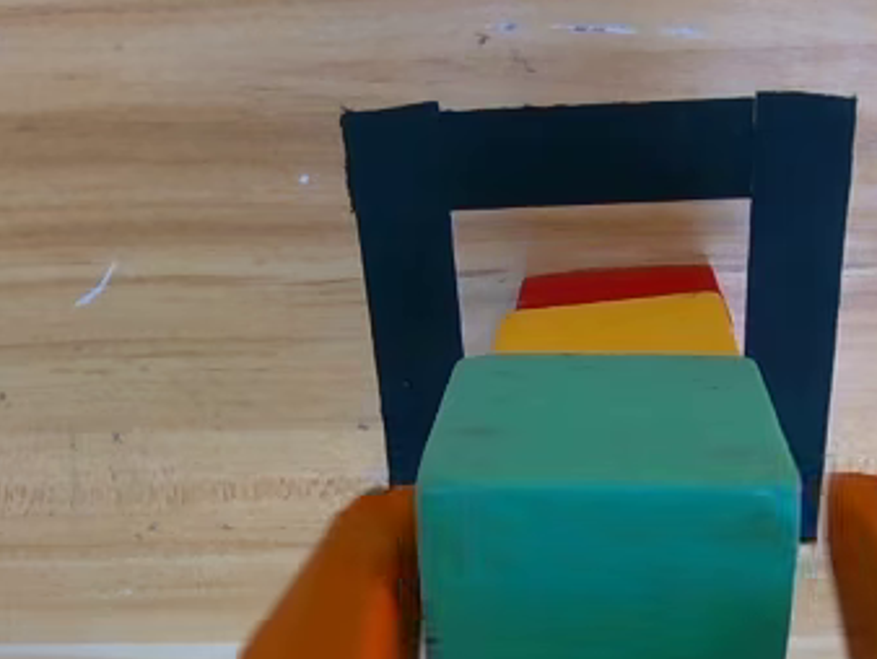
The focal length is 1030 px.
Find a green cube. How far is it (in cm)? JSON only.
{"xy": [605, 494], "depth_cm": 10.8}
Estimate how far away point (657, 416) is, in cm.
12.1
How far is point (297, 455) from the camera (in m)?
0.240
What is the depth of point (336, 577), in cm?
11.8
